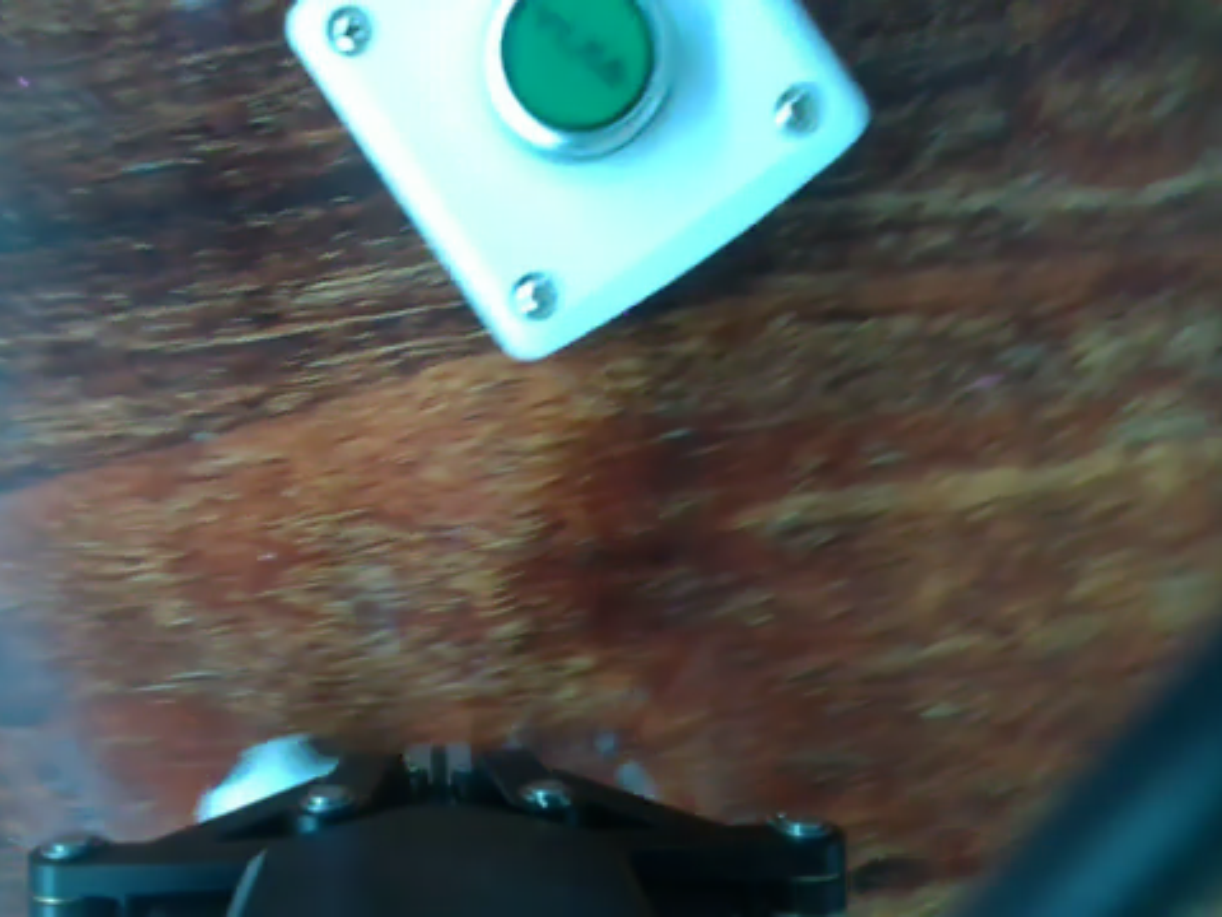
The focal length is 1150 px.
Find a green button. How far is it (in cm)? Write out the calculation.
Position in the image: (579, 42)
Edges: (502, 66), (653, 66)
Span in the image = 653 - 502 = 151 px
Actual span ~ 2.3 cm
Depth = focal length * actual span / span in the image = 1150 * 2.3 / 151 = 17.5 cm
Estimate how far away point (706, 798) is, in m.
0.27
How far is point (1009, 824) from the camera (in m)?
0.27
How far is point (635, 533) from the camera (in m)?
0.27
